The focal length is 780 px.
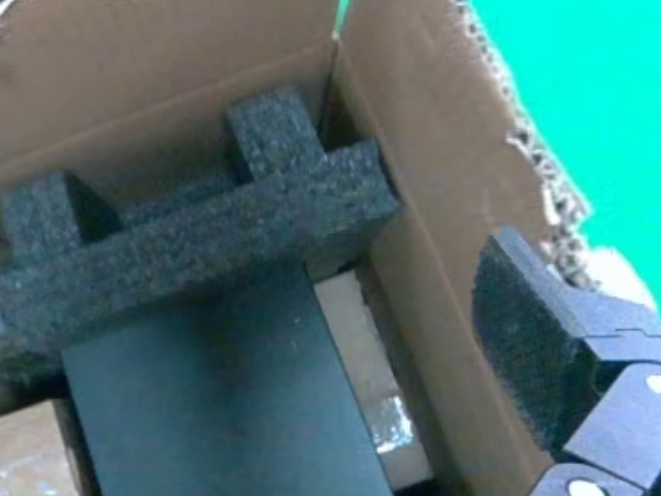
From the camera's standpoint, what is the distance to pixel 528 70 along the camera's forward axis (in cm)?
47.0

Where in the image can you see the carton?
(130,99)

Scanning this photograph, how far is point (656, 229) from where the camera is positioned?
0.463 m

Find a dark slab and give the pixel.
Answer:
[218,432]

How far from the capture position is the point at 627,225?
0.462 metres

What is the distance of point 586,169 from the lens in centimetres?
46.5

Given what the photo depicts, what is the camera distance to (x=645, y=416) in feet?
0.363
